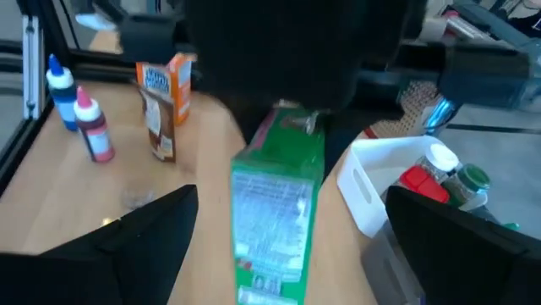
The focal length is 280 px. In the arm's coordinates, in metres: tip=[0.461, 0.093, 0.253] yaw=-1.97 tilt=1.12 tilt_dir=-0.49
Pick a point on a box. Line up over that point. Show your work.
Box: pixel (275, 215)
Going straight down, the gripper lands at: (295, 197)
Gap right in the picture ~ -0.004 m
Gap up in the picture ~ 0.004 m
Picture right, in the arm's axes = (cos(yaw), sin(yaw)) = (cos(-1.97), sin(-1.97)) = (-0.389, -0.921)
Picture up, in the arm's axes = (-sin(yaw), cos(yaw)) = (0.921, -0.389)
Move = gap right * picture right + gap up * picture up = -0.004 * (-0.389, -0.921) + 0.004 * (0.921, -0.389) = (0.005, 0.002) m
Goal = tip + move = (0.461, 0.093) + (0.005, 0.002) = (0.466, 0.095) m
Distance to move = sqrt(0.005**2 + 0.002**2) = 0.005 m
Lined up to begin with (within 0.02 m)? 0.005 < 0.02, so yes
